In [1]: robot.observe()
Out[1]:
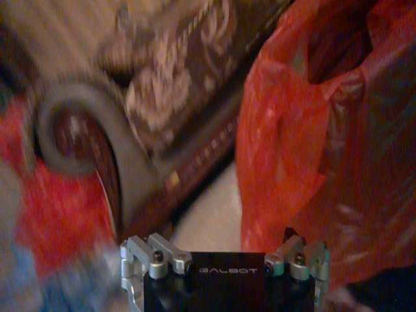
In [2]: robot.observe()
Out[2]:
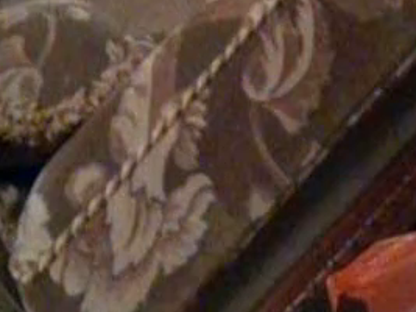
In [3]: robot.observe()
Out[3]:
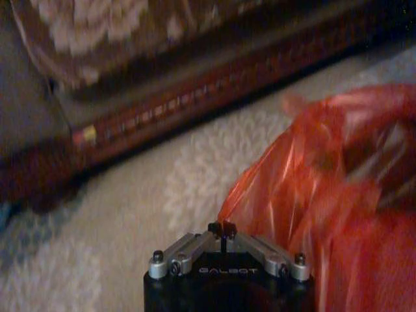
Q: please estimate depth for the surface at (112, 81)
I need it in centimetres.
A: 53.2
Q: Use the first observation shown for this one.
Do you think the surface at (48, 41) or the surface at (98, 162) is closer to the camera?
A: surface at (98, 162)
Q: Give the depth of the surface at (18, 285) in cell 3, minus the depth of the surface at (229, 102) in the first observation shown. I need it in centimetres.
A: -34.0
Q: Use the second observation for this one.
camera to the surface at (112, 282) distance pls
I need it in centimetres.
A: 63.3
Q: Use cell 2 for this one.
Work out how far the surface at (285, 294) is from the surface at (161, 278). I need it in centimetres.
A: 22.2
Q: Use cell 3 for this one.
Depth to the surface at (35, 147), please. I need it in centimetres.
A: 52.7
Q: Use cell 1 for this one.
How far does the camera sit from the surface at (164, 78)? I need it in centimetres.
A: 69.8
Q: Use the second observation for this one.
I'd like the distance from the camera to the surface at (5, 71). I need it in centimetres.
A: 75.1
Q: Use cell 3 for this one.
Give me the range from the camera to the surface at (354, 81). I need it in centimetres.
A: 72.9
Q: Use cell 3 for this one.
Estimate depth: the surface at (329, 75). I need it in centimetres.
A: 78.3
